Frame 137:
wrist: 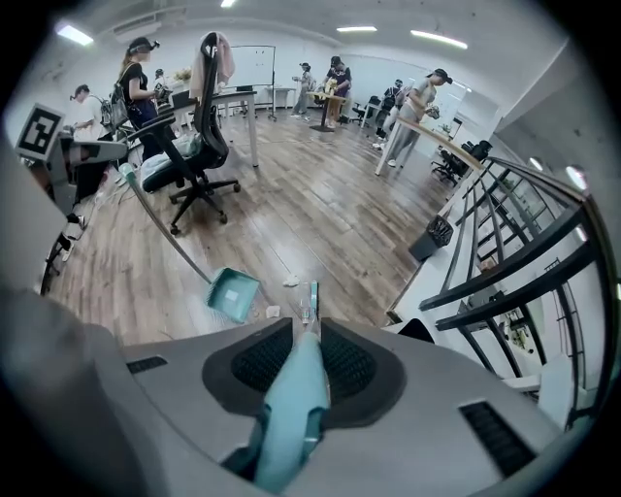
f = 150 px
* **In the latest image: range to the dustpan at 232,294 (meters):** 0.73
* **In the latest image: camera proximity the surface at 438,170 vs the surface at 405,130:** surface at 405,130
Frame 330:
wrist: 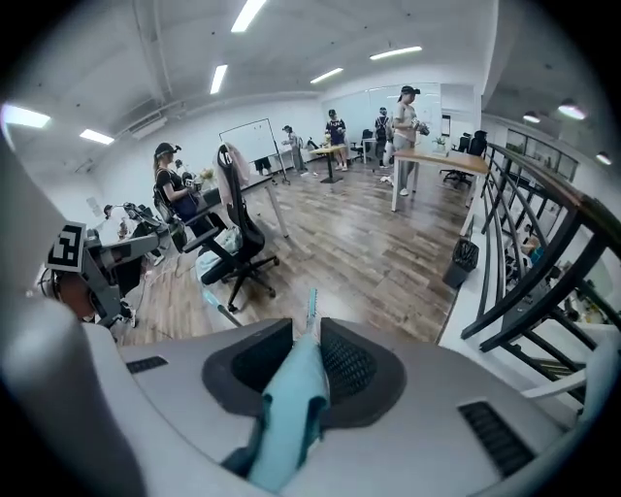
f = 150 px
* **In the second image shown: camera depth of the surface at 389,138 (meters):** 1.71
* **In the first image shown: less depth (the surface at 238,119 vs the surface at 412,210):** surface at 412,210
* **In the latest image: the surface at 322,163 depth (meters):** 5.01
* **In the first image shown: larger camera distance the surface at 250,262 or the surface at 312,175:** surface at 312,175
